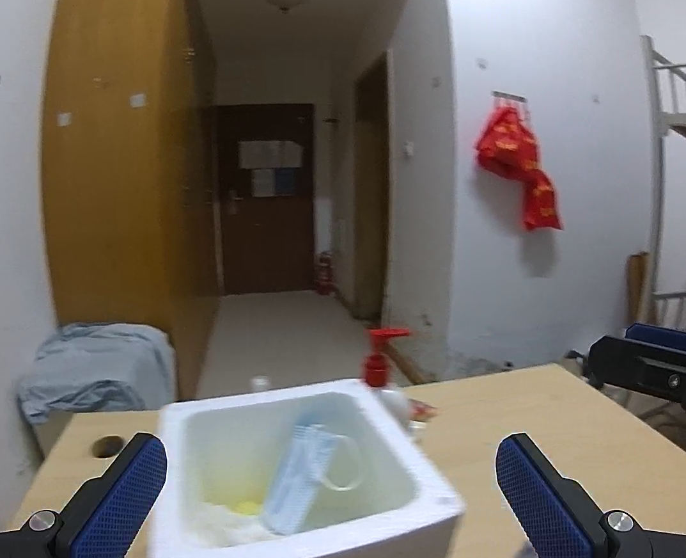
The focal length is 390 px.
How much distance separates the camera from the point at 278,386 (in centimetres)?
220.6

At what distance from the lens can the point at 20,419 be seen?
1042 millimetres

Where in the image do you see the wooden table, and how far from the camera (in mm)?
(552,419), 537 mm

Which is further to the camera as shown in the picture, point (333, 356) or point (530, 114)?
point (333, 356)

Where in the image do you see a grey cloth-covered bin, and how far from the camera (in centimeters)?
(98, 368), 120.5 centimeters

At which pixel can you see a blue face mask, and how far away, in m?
[302,471], 0.283 m

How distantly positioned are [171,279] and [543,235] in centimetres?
183.1

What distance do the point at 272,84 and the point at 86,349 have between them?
3.430m

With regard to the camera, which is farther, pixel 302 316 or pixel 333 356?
pixel 302 316

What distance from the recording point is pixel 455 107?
1.606 metres

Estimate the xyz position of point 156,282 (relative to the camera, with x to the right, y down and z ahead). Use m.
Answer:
(-0.804, 0.001, 1.577)

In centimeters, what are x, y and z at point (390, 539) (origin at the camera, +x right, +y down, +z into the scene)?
(2.6, 13.2, 17.0)

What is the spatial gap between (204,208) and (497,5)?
2555mm

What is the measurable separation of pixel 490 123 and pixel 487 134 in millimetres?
71

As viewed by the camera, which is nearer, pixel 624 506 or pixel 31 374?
pixel 624 506

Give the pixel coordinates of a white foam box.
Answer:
[302, 522]

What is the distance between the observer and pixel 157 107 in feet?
4.657

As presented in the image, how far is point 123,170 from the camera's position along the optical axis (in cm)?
143.9

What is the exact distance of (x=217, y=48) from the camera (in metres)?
3.275

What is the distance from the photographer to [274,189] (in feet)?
13.337

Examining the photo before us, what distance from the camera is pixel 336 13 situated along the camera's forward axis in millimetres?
2610
